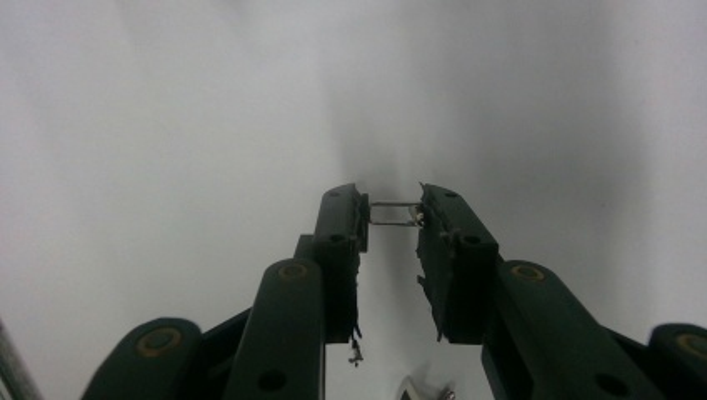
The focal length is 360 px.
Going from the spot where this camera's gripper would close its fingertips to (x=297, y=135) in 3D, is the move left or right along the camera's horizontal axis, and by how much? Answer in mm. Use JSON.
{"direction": "left", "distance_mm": 27}

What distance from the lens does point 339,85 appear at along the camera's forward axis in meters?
0.11

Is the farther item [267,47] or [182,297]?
[182,297]

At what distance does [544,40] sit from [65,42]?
148 millimetres

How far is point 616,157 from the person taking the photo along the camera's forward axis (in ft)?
0.39

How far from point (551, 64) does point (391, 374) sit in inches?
4.93

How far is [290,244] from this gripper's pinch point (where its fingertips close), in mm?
36

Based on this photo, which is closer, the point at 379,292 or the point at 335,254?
the point at 335,254

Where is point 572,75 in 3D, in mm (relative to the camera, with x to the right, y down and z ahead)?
(69, -39, 113)

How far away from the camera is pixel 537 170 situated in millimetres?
121

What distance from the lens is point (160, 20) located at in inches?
4.31

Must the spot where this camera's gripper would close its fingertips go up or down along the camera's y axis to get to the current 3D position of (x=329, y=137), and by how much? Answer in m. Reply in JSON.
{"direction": "up", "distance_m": 0.027}

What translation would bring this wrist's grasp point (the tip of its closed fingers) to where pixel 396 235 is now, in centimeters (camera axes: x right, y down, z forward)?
(0.6, 0.6, 1.6)

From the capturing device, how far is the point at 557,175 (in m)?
0.12

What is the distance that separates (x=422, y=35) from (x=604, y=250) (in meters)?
0.10

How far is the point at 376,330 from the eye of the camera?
0.14 meters

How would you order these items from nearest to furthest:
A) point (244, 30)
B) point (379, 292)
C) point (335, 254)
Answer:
point (335, 254), point (244, 30), point (379, 292)

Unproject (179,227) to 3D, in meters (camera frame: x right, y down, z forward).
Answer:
(-0.061, 0.010, 0.127)

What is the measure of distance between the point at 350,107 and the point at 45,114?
100 millimetres

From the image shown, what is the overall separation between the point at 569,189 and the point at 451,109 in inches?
1.97

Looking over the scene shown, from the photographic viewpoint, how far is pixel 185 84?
114mm

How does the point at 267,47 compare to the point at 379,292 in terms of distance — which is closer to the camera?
the point at 267,47

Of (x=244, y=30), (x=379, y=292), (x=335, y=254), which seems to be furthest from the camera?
(x=379, y=292)

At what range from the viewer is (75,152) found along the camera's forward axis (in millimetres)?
121

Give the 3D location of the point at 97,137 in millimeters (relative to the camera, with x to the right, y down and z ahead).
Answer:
(-85, -21, 119)

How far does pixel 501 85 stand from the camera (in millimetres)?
114

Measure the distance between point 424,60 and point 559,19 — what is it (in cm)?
4.2
